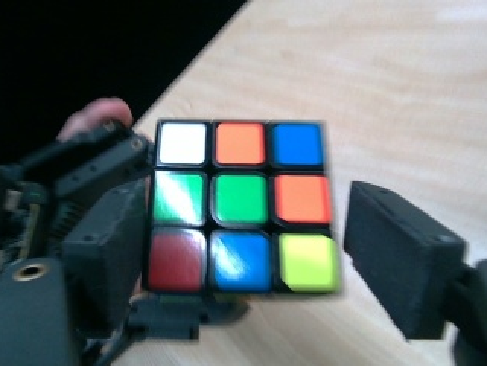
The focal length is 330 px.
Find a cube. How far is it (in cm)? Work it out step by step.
Location: (241, 206)
Opposite edges: (149, 206), (331, 206)
Size in pixels = 331 − 149 = 182 px
Physical size ≈ 4.7 cm
Depth = focal length × physical size / size in pixels = 330 × 4.7 / 182 = 8.5 cm
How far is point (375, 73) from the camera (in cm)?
29.1
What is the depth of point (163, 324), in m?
0.13
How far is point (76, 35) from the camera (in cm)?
87.2
